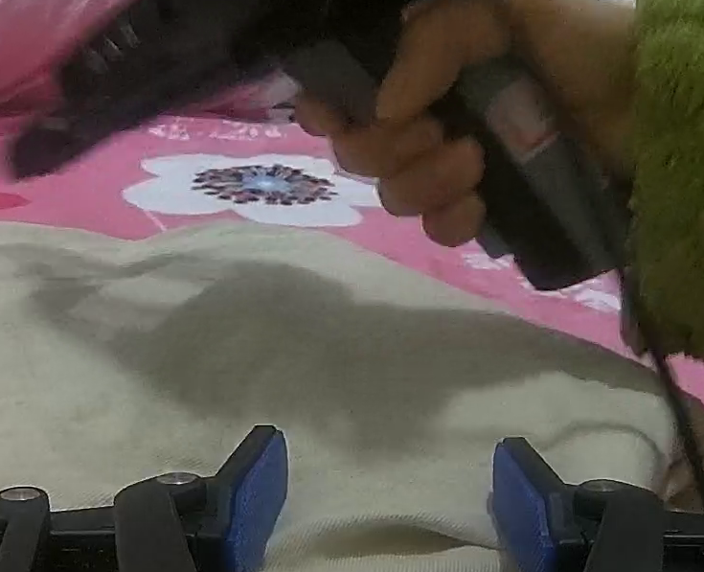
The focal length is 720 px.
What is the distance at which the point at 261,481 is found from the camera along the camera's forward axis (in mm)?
116

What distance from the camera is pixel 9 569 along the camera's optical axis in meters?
0.074

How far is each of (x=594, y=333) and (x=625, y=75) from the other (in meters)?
0.169

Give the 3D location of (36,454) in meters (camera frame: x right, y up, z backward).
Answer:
(-0.065, -0.034, -0.136)

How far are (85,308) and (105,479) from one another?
8.5 centimetres

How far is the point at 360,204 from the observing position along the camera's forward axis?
579mm

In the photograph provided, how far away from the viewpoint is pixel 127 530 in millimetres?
87

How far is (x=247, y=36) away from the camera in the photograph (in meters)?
0.183

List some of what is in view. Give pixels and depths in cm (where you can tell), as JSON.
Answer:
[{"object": "green cuff", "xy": [703, 154], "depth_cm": 19.9}, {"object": "folded beige garment", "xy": [196, 346]}]

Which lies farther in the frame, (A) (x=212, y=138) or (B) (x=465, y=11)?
(A) (x=212, y=138)

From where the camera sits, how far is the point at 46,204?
47.6 cm

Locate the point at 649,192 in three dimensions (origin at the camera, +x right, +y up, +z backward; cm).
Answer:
(9.3, 3.0, -21.1)

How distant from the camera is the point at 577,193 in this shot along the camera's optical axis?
210mm

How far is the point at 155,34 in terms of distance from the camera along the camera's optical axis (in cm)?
17.9

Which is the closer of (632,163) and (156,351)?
(156,351)

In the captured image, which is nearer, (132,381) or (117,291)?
(132,381)

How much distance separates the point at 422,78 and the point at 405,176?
35mm

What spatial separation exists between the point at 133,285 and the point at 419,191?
95 millimetres
